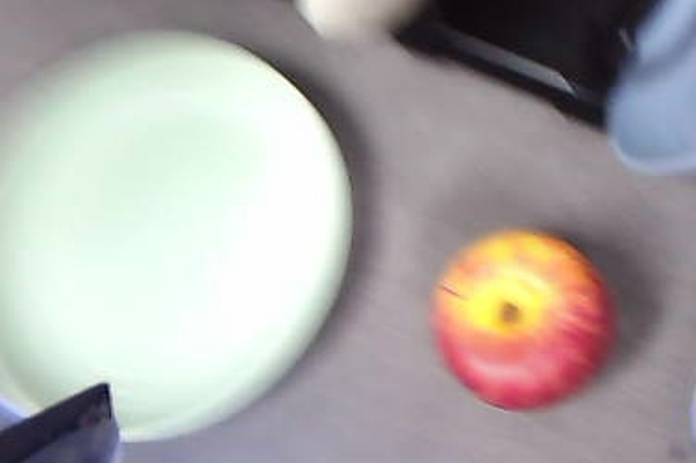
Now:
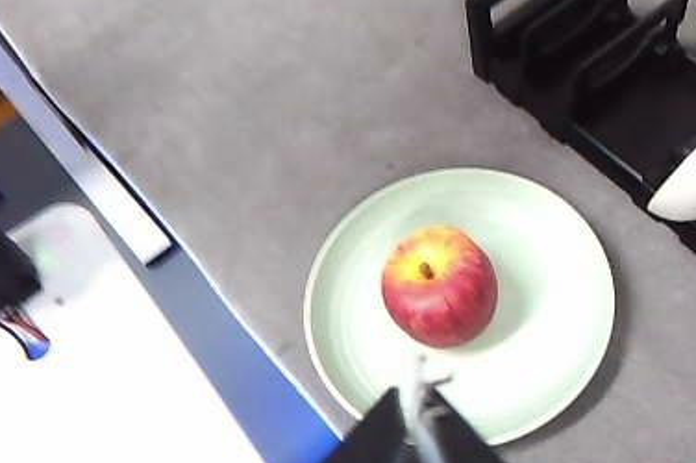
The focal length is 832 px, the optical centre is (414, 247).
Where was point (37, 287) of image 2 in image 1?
out of view
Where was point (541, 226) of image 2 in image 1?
[230, 94]
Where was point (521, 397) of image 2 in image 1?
[270, 322]
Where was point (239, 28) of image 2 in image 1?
out of view
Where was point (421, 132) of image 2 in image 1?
[52, 22]
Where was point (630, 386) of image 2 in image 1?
[397, 255]
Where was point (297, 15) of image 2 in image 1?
out of view
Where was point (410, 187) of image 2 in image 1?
[50, 105]
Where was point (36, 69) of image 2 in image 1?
out of view
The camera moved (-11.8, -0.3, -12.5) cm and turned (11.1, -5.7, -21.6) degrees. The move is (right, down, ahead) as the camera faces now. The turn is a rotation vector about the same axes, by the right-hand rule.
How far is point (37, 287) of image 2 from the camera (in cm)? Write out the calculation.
Match in image 1: out of view, so can't triangulate
Estimated depth ≈ 60.6 cm
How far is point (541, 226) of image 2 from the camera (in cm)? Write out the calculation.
Match in image 1: (230, 94)
Lens distortion: small
With the camera's turn undone = (230, 94) rotated by (-11.1, 5.7, 21.6) degrees = (354, 215)
Shift in x = 354 − 541 = -187 px
Pixels from centre = 354 − 414 = -60 px
Depth = (focal length × move right − pixels from centre × move ahead) / shift = (832 × (-11.8) − (-60) × (-12.5)) / (-187) = (-9817.6 − 750) / (-187) = -10567.6 / (-187) = 56.5 cm
